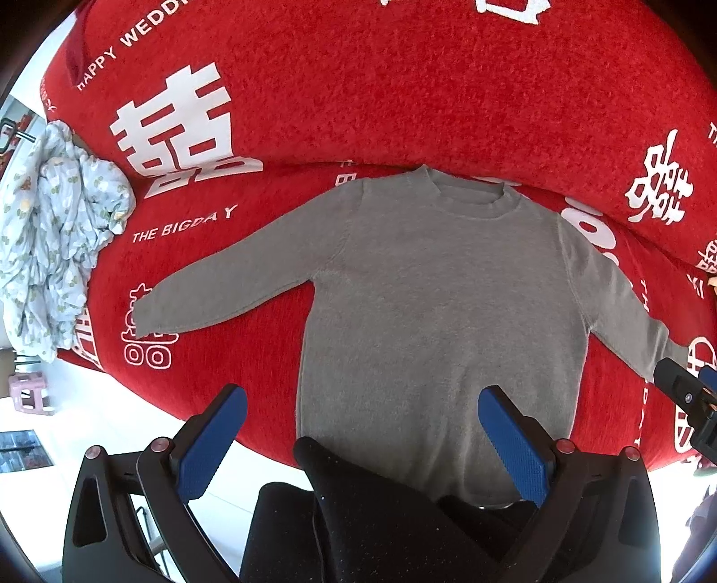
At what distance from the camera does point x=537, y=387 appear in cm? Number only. 27.2
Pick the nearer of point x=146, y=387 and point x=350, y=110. point x=350, y=110
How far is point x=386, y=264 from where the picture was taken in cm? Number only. 34.1
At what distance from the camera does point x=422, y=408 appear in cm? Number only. 28.6
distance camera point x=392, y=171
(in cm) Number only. 38.8
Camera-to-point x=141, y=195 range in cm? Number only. 49.2
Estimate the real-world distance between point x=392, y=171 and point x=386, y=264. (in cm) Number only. 15.9
